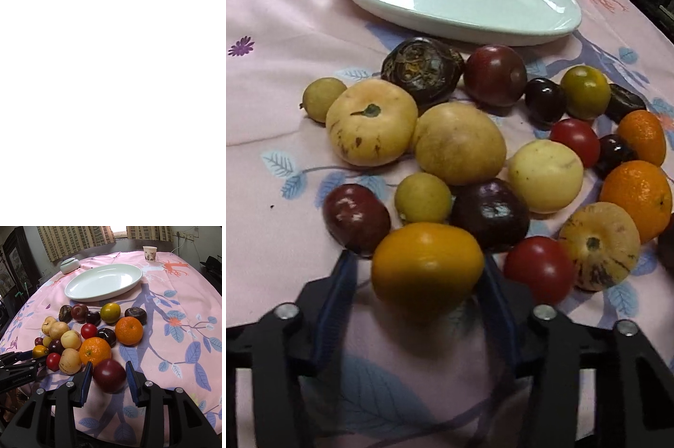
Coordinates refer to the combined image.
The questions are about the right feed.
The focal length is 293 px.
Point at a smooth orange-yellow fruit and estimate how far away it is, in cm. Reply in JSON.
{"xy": [427, 263], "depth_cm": 9.4}
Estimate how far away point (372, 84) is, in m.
0.140
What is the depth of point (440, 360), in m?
0.095
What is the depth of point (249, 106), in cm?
16.2
